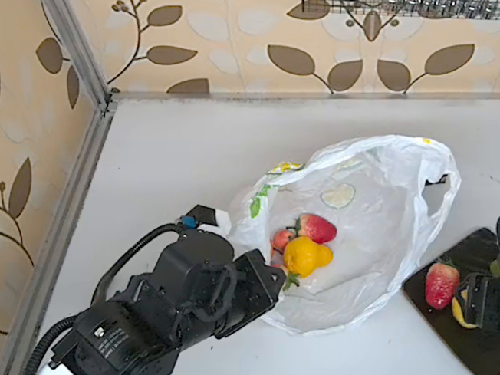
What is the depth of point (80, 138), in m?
1.223
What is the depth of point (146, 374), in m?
0.490
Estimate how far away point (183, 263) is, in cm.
50.6
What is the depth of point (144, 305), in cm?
53.0
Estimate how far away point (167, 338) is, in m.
0.520
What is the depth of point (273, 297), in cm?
61.8
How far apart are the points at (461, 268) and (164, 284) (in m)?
0.535
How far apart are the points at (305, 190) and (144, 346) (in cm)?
45.3
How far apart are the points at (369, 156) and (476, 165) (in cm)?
35.6
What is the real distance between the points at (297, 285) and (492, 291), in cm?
34.2
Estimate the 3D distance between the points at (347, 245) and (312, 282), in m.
0.094
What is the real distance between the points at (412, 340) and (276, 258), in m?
0.262
